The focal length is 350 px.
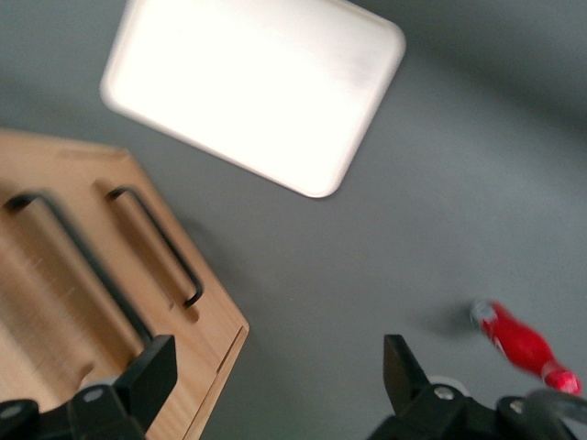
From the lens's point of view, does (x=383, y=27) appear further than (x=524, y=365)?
Yes

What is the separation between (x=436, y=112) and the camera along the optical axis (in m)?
0.514

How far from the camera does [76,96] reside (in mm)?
540

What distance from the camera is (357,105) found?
20.45 inches

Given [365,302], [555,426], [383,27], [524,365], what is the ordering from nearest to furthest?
[555,426]
[524,365]
[383,27]
[365,302]

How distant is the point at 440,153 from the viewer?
0.523 meters

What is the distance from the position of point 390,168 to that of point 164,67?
1.214ft

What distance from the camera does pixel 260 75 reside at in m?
0.520

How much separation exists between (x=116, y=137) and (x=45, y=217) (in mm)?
272

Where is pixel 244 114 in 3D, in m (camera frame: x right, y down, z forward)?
(-0.080, -0.160, 0.530)

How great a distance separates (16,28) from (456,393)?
0.719 m

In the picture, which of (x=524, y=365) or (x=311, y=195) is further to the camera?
(x=311, y=195)

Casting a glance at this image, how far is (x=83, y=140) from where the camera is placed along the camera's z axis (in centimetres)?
54.9

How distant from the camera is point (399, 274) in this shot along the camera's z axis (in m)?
0.552

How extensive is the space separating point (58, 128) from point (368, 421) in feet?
2.267

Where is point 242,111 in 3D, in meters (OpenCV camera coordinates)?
(-0.083, -0.164, 0.529)

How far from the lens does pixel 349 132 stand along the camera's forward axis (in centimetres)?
52.6

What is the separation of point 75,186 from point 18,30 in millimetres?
327

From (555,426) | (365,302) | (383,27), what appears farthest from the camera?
(365,302)

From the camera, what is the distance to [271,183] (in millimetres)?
544

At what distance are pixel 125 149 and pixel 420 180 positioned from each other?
457 millimetres

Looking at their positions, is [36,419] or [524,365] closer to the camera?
[36,419]

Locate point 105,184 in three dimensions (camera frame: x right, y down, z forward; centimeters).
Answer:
(-24.5, -4.6, 44.9)
